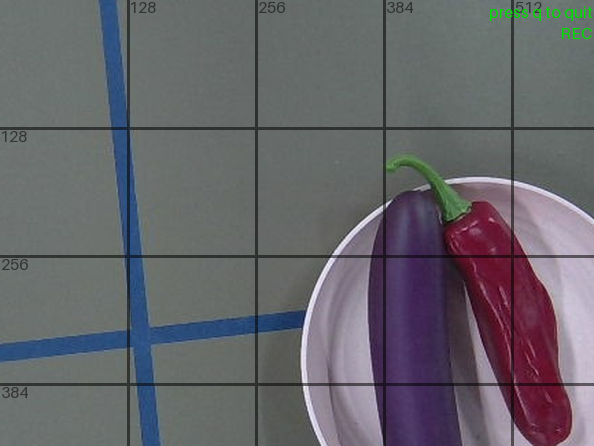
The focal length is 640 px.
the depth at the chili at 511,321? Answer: About 0.35 m.
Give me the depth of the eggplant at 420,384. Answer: 0.32 m from the camera.
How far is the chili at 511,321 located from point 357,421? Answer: 0.10 m or so.
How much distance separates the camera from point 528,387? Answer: Depth: 0.35 m.
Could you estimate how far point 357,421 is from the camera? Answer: Roughly 0.36 m.
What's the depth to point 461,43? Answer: Maybe 0.40 m.
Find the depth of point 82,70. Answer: That's 0.37 m.
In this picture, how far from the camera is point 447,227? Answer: Approximately 0.35 m.
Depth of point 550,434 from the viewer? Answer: The camera is 0.35 m from point 550,434.
